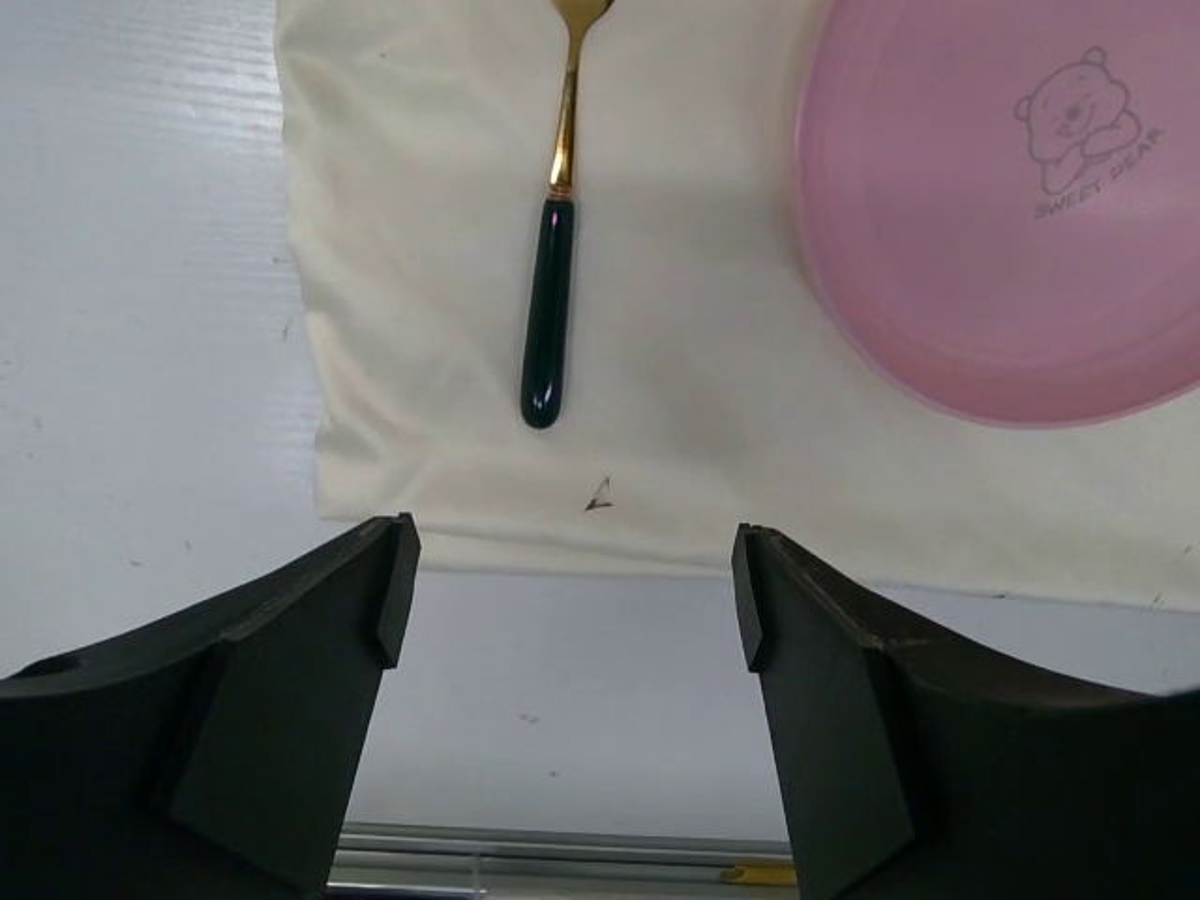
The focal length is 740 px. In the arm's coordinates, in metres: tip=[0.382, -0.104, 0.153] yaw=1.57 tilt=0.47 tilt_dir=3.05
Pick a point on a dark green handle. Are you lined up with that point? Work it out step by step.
Dark green handle: pixel (550, 338)
Where the gripper would land: (570, 354)
Gap right in the picture ≈ -0.007 m
Gap up in the picture ≈ 0.007 m
Picture right, in the arm's axes = (cos(yaw), sin(yaw)) = (cos(1.57), sin(1.57)) = (0.001, 1.000)
Picture up, in the arm's axes = (-sin(yaw), cos(yaw)) = (-1.000, 0.001)
Move = gap right × picture right + gap up × picture up = -0.007 × (0.001, 1.000) + 0.007 × (-1.000, 0.001) = (-0.007, -0.007) m
Target = tip + move = (0.382, -0.104) + (-0.007, -0.007) = (0.375, -0.111) m
Distance to move = √((-0.007)² + (-0.007)²) = 0.010 m
Lined up (within 0.02 m)? 0.010 < 0.02, so yes
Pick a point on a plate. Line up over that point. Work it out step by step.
Plate: pixel (1013, 207)
Where the gripper would land: (570, 354)
Gap right in the picture ≈ 0.154 m
Gap up in the picture ≈ 0.052 m
Picture right, in the arm's axes = (cos(yaw), sin(yaw)) = (cos(1.57), sin(1.57)) = (0.001, 1.000)
Picture up, in the arm's axes = (-sin(yaw), cos(yaw)) = (-1.000, 0.001)
Move = gap right × picture right + gap up × picture up = 0.154 × (0.001, 1.000) + 0.052 × (-1.000, 0.001) = (-0.052, 0.154) m
Target = tip + move = (0.382, -0.104) + (-0.052, 0.154) = (0.330, 0.050) m
Distance to move = √((-0.052)² + 0.154²) = 0.163 m
Lined up before moving (within 0.02 m)? 0.163 ≥ 0.02, so no
